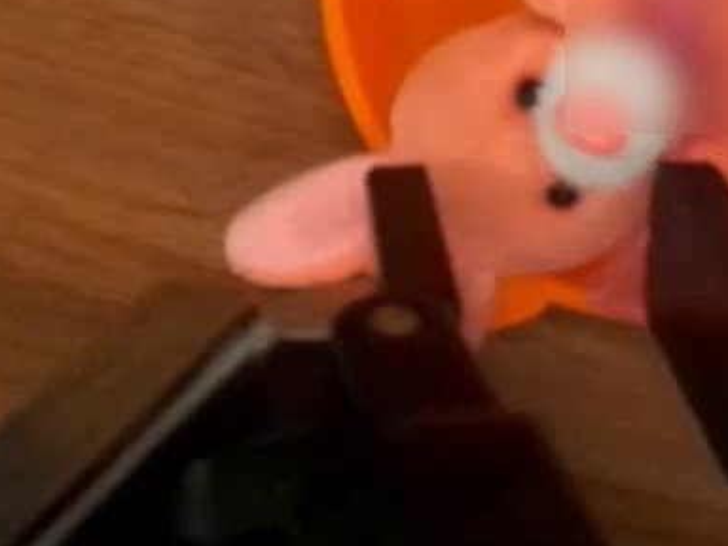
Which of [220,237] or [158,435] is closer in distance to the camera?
[158,435]

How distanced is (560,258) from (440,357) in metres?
0.047

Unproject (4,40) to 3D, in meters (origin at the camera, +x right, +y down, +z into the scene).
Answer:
(-0.058, -0.037, 0.219)

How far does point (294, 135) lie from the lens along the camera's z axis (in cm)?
21.6

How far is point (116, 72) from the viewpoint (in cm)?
21.8

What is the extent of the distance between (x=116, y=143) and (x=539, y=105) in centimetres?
8.4

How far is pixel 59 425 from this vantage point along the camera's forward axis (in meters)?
0.109

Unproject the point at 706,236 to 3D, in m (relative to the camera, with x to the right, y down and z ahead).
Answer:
(0.035, -0.004, 0.144)

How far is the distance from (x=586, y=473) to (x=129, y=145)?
0.135m

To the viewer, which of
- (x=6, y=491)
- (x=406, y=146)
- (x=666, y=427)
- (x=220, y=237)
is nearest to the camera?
(x=6, y=491)

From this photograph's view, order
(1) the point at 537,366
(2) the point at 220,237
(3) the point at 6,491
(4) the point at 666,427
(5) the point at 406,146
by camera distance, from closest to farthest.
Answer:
(3) the point at 6,491 → (1) the point at 537,366 → (4) the point at 666,427 → (5) the point at 406,146 → (2) the point at 220,237

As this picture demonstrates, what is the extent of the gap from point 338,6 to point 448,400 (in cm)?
8.7

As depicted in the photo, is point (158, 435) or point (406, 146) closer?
point (158, 435)

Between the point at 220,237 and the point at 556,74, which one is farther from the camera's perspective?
the point at 220,237

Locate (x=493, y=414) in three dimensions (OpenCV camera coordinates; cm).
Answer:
(1.0, 1.0, 10.7)

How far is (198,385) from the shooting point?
0.374 ft

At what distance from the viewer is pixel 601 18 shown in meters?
0.162

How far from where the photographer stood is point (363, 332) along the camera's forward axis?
12.4cm

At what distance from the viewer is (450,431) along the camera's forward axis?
0.106 m

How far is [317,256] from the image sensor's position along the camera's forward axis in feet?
0.602

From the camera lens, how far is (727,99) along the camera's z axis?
0.550ft

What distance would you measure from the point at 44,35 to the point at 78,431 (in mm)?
125
